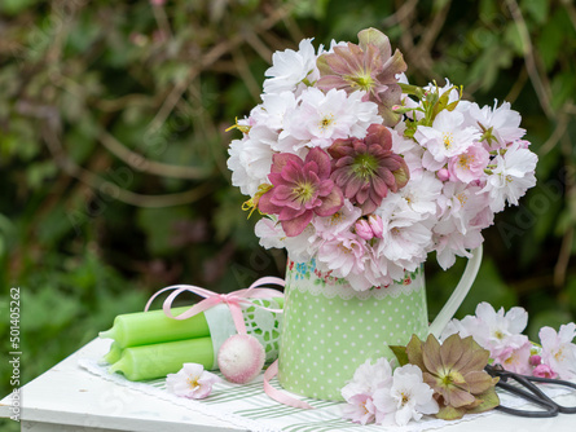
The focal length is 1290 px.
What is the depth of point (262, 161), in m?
0.84
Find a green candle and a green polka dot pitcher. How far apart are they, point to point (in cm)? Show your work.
Green candle: pixel (162, 326), depth ~ 91.2 cm
Green polka dot pitcher: pixel (351, 325), depth ~ 85.5 cm
Gap across the image ~ 13.3 cm
Depth gap = 91.2 - 85.5 = 5.7 cm
Straight-line distance = sqrt(gap across the image**2 + depth gap**2) = sqrt(13.3**2 + 5.7**2) = 14.5 cm
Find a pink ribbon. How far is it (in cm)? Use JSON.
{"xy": [236, 317], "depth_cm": 92.2}
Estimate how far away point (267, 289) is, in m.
0.97
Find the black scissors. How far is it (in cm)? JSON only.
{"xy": [536, 393], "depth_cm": 86.7}
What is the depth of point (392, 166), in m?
0.82
